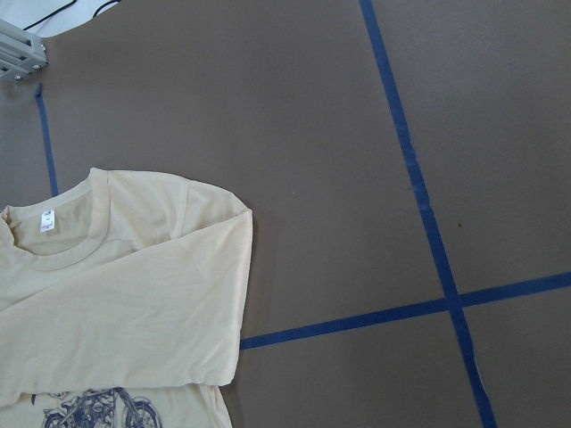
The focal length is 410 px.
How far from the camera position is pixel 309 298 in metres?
0.367

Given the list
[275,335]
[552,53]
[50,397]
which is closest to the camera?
[552,53]

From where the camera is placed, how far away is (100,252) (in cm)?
45.9

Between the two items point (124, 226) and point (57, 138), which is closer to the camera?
point (124, 226)

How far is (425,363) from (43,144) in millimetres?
492

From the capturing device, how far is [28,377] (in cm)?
47.5

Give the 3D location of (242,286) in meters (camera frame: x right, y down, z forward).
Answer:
(-0.041, 0.068, 0.379)

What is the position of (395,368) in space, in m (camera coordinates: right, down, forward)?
(0.088, 0.127, 0.334)

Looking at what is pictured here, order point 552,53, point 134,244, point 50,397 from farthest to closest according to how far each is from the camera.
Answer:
1. point 50,397
2. point 134,244
3. point 552,53

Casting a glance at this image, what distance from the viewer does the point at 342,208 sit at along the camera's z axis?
36.1cm

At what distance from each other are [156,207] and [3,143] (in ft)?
0.888

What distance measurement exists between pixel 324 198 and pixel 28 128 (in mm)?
400

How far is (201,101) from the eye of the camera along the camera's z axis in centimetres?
42.5

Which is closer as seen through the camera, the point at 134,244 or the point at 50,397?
the point at 134,244

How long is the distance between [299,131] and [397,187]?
0.104 meters

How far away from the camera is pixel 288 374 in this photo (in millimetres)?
369

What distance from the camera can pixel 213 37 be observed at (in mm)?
425

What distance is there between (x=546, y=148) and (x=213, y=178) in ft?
0.945

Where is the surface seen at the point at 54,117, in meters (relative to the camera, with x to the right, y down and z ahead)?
(-0.283, -0.117, 0.503)

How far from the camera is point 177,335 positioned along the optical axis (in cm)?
40.1

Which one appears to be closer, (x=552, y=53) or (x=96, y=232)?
(x=552, y=53)

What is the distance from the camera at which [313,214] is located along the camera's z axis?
37.1 cm

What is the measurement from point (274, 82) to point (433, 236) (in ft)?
0.668
